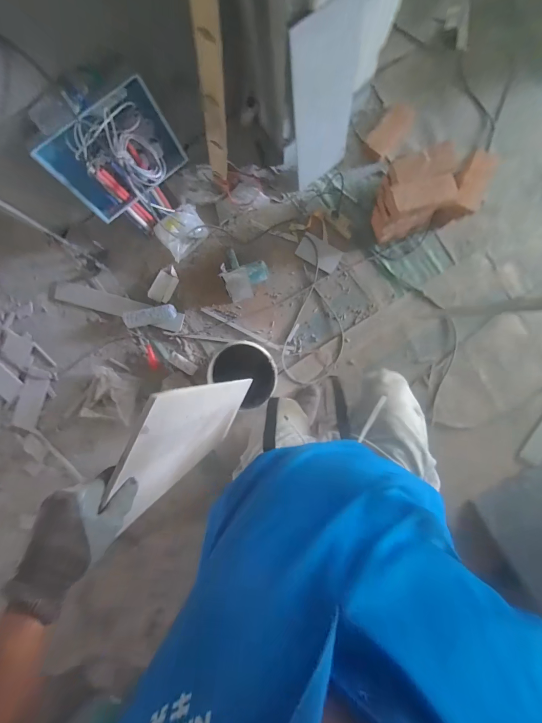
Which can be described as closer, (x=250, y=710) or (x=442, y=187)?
(x=250, y=710)

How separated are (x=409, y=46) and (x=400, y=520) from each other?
1.803 meters

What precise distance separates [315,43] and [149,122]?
0.548 metres

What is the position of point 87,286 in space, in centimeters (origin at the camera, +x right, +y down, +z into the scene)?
(-79.5, -32.5, 132.6)

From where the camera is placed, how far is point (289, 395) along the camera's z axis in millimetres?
1325

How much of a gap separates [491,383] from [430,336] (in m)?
0.343

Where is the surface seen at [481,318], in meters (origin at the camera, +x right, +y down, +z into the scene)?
(0.873, -0.179, 1.268)

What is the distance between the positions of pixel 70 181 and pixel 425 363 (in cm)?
150.9

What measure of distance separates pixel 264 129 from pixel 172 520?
1774 mm

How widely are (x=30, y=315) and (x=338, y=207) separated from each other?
1.412 m

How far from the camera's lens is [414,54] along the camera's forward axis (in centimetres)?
127.5

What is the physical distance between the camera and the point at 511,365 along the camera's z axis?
130.5cm

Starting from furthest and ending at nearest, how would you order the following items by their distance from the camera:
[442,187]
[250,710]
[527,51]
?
[527,51] > [442,187] > [250,710]

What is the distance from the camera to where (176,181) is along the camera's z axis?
4.084ft

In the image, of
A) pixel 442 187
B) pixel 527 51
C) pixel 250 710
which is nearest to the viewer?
pixel 250 710

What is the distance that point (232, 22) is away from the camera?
0.947m

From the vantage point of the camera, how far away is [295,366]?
1.332 m

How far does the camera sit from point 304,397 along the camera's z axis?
1.324 meters

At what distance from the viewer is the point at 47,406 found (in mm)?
1373

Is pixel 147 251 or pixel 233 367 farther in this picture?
pixel 147 251

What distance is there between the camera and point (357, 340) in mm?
1346

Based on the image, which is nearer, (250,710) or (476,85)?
(250,710)

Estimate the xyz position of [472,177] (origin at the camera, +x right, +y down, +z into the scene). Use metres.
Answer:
(0.780, -0.715, 1.188)
